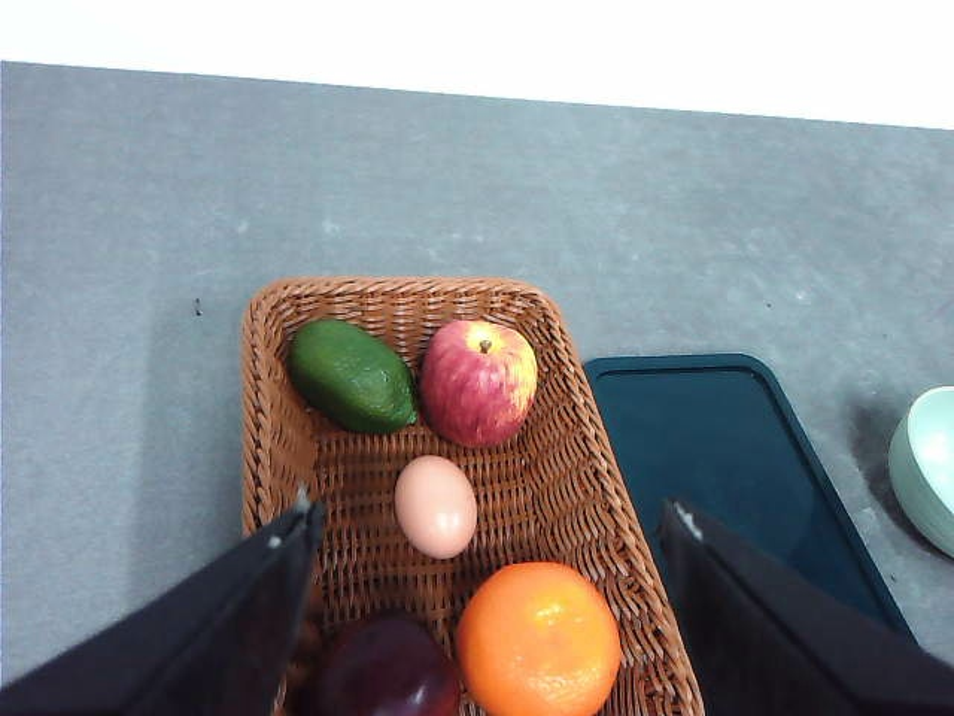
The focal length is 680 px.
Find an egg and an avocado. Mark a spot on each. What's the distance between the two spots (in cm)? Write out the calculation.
Egg: pixel (436, 506), depth ≈ 35.7 cm
Avocado: pixel (354, 378), depth ≈ 38.4 cm
Difference in the image plane ≈ 8.3 cm
Depth difference = 38.4 - 35.7 = 2.7 cm
Total distance = sqrt(difference in the image plane^2 + depth difference^2) = sqrt(8.3^2 + 2.7^2) = 8.7 cm
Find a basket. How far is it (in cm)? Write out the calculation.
Location: (270, 433)
Opposite edges: (243, 496), (626, 496)
Apparent span = 626 - 243 = 383 px
True span ≈ 19.8 cm
Distance from the camera = focal length * true span / apparent span = 680 * 19.8 / 383 = 35.2 cm
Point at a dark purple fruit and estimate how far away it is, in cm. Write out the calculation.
Location: (385, 666)
Opposite edges: (321, 664), (453, 664)
Apparent span = 453 - 321 = 132 px
True span ≈ 5.7 cm
Distance from the camera = focal length * true span / apparent span = 680 * 5.7 / 132 = 29.4 cm
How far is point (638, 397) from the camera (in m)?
0.49
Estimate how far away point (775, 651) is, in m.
0.08
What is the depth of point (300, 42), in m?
0.62
